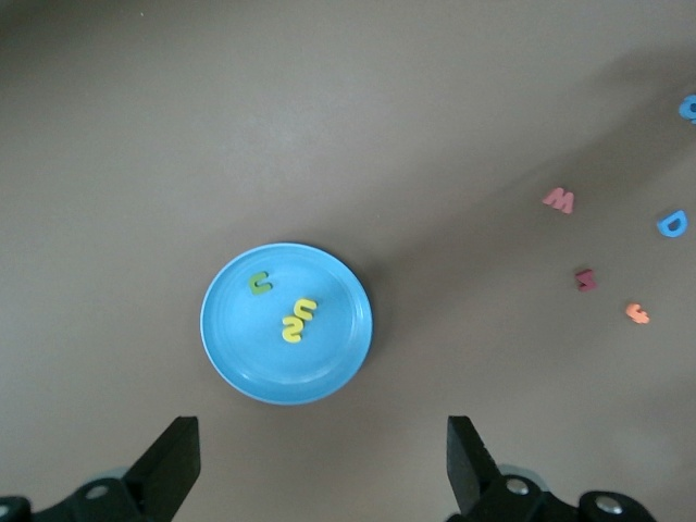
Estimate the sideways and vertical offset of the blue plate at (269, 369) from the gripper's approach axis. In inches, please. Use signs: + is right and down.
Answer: -3.6, 3.7
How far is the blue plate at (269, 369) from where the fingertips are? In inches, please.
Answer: 14.5
